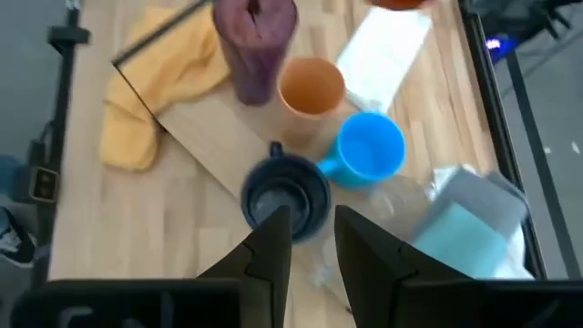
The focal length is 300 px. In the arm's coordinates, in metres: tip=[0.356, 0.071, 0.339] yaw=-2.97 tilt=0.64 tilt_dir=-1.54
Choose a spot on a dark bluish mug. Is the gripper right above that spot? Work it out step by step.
Dark bluish mug: pixel (287, 196)
Spot straight below the gripper: (273, 241)
Error right in the picture ≈ 0.017 m
Error up in the picture ≈ 0.062 m
Picture right, in the arm's axes = (cos(yaw), sin(yaw)) = (cos(-2.97), sin(-2.97)) = (-0.985, -0.171)
Picture up, in the arm's axes = (-sin(yaw), cos(yaw)) = (0.171, -0.985)
Move = error right × picture right + error up × picture up = 0.017 × (-0.985, -0.171) + 0.062 × (0.171, -0.985) = (-0.006, -0.064) m
Goal = tip + move = (0.356, 0.071) + (-0.006, -0.064) = (0.350, 0.007) m
Distance to move = √((-0.006)² + (-0.064)²) = 0.064 m
Lined up (within 0.02 m)? 0.064 ≥ 0.02, so no
